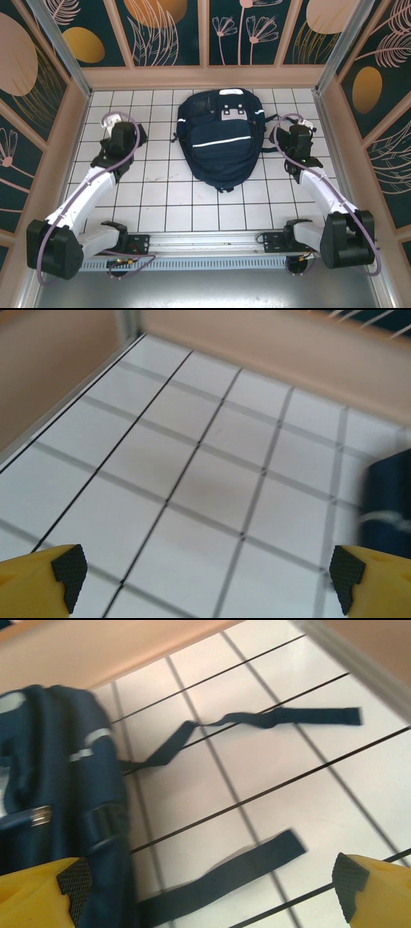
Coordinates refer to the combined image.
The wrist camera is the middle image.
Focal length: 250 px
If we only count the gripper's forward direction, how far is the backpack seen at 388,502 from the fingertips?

18.3 cm

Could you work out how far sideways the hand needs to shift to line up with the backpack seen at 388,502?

21.9 cm right

